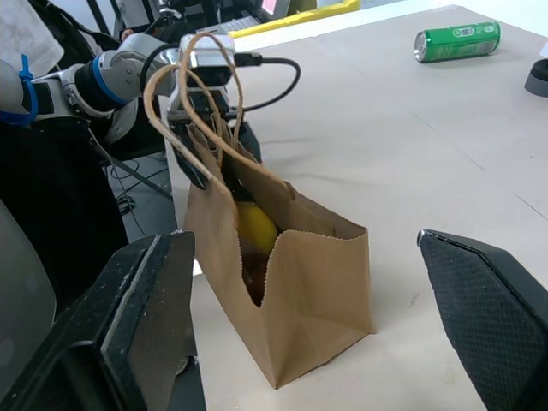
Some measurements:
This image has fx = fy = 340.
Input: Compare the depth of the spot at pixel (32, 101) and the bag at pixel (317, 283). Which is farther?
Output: I think the spot at pixel (32, 101).
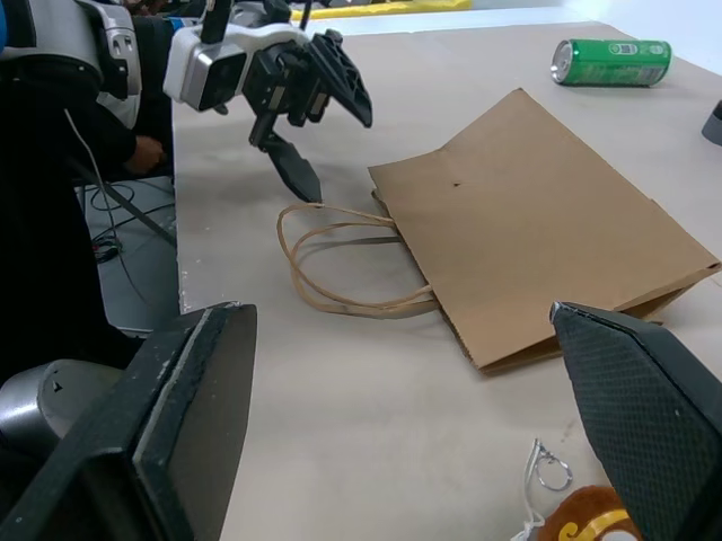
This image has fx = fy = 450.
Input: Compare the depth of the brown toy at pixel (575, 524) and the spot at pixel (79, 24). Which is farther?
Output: I think the spot at pixel (79, 24).
